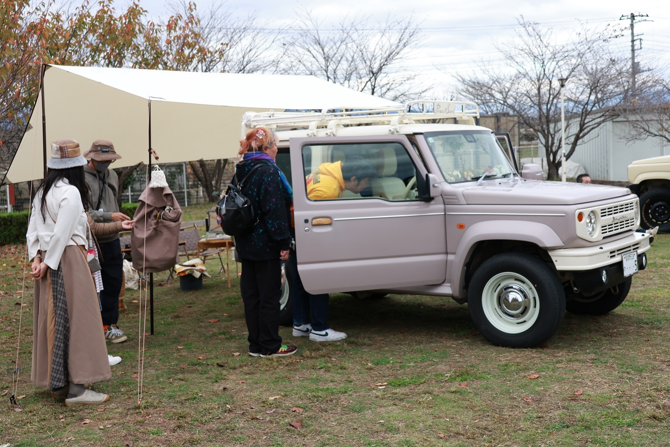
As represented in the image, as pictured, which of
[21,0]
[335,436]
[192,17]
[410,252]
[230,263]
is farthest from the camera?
[192,17]

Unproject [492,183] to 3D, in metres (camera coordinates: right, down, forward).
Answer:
(1.47, -0.37, 6.04)

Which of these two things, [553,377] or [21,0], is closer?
[553,377]

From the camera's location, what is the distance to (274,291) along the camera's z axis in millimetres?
5641

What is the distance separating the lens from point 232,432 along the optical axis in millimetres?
4070

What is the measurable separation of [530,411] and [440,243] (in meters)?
2.00

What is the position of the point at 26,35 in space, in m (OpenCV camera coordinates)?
(-4.71, -2.87, 9.88)

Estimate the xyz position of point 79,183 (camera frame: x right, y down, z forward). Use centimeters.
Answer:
(-186, -29, 473)

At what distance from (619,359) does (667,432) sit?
1488mm

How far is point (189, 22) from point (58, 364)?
1412cm

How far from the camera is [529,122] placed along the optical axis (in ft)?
84.4

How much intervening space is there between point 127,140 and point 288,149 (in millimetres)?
2306

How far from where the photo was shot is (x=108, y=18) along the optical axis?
13.3 meters

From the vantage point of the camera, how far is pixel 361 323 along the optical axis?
7027 mm

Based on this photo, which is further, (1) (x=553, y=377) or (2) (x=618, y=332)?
(2) (x=618, y=332)

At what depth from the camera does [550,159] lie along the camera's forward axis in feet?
85.9

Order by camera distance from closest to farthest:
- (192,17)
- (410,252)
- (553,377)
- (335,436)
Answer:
(335,436), (553,377), (410,252), (192,17)

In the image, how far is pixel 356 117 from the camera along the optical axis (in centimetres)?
642

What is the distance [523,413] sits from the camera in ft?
13.7

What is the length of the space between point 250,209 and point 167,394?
160 cm

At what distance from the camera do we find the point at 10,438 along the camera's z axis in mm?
4121

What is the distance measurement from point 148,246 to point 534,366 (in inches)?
140

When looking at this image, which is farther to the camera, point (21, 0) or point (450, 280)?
point (21, 0)
